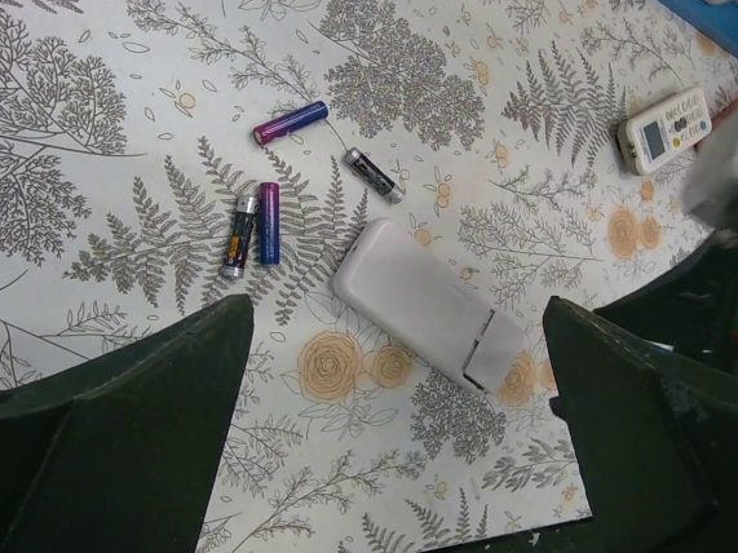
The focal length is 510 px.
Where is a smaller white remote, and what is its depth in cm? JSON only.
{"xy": [670, 127], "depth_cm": 44.7}
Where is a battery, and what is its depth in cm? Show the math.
Location: (246, 206)
Opposite edges: (231, 277), (249, 195)
Size in pixels = √((249 - 231)² + (277 - 195)²) = 84 px
Actual size ≈ 4.2 cm
Depth = focal length × actual size / size in pixels = 510 × 4.2 / 84 = 25.5 cm
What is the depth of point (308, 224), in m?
0.283
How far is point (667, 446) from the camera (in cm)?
8.1
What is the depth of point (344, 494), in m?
0.289
